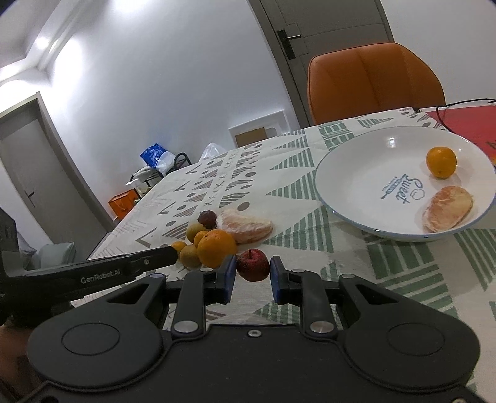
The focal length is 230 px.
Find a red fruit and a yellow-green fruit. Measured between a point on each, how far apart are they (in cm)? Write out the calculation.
Red fruit: pixel (252, 265), depth ≈ 12.5 cm
Yellow-green fruit: pixel (193, 228), depth ≈ 28.7 cm
Gap in the image plane ≈ 7.6 cm
Depth gap = 28.7 − 12.5 = 16.2 cm
Straight-line distance = √(gap in the image plane² + depth gap²) = √(7.6² + 16.2²) = 17.9 cm
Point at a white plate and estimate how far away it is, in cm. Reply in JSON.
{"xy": [360, 178], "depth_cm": 25.4}
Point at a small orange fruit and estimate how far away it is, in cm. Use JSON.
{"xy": [441, 158], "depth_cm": 17.8}
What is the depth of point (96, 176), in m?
2.281
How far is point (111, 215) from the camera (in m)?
2.451
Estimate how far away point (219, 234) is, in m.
0.237
